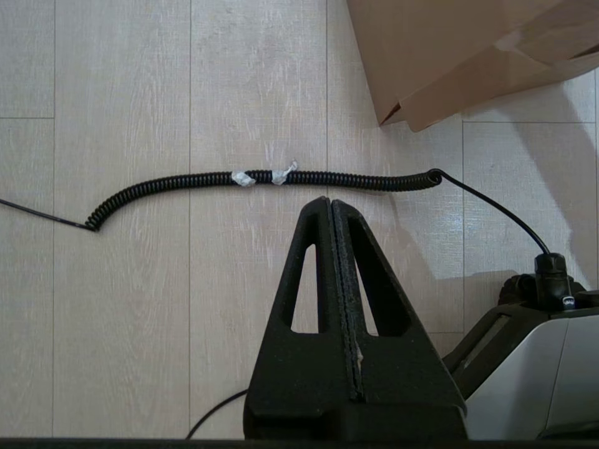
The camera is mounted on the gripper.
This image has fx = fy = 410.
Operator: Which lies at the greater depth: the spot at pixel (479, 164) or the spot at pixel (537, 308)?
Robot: spot at pixel (479, 164)
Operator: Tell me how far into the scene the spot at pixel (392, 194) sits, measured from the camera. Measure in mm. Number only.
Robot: 595
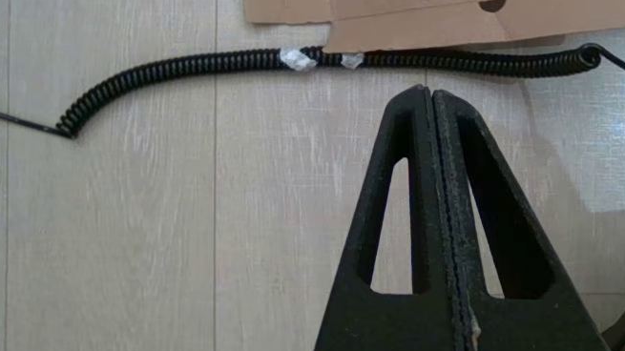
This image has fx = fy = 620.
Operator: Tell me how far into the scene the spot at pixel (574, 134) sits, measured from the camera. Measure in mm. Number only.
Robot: 570
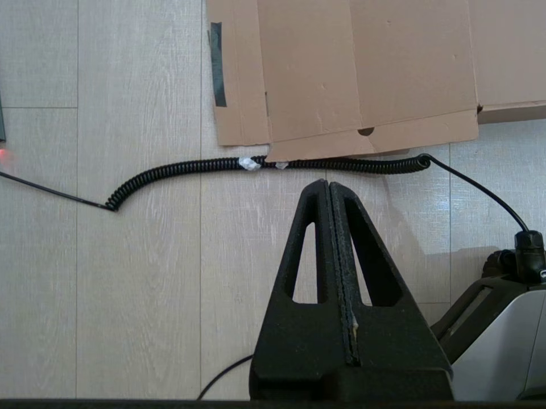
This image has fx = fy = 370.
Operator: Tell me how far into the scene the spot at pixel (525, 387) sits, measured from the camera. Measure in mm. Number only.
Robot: 342
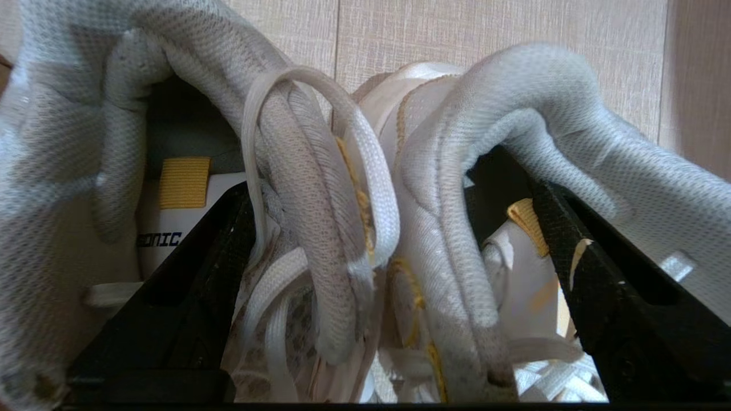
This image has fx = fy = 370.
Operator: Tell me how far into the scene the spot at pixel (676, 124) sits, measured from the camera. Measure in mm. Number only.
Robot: 219
